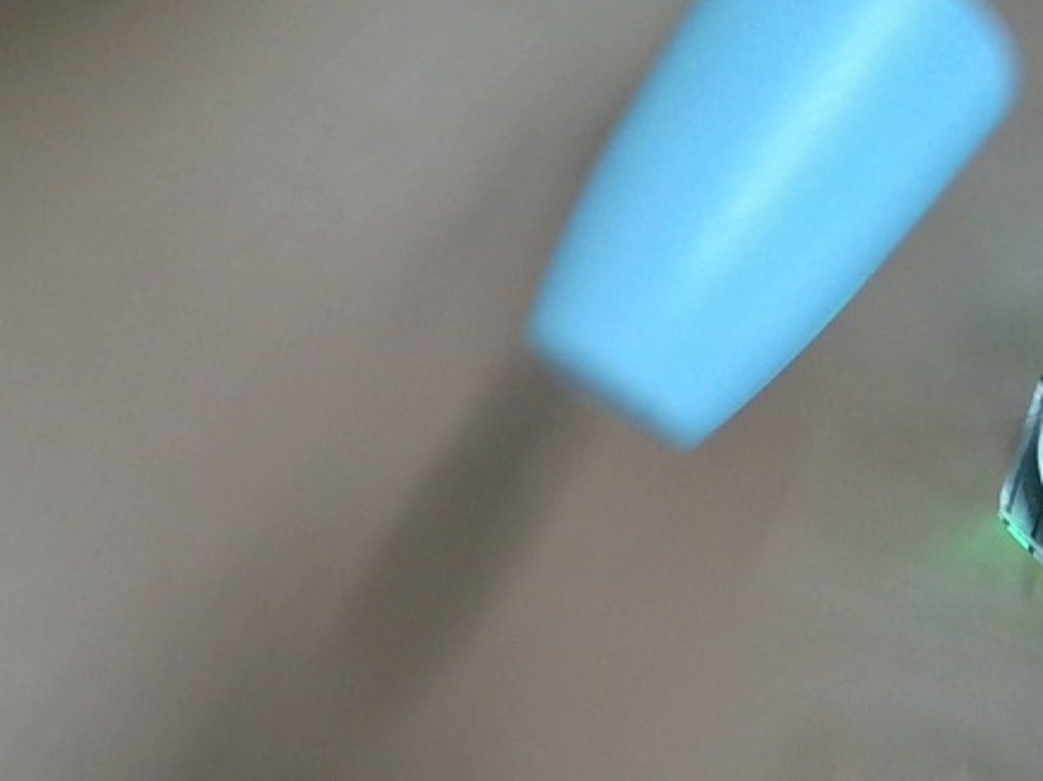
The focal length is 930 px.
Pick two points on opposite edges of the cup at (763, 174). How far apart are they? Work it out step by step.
Actual span ≈ 7.7 cm
Opposite edges: (640, 92), (885, 256)
Apparent span = √((885 - 640)² + (256 - 92)²) = 295 px
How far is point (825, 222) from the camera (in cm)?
22.3
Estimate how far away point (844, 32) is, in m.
0.205
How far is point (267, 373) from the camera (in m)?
0.571
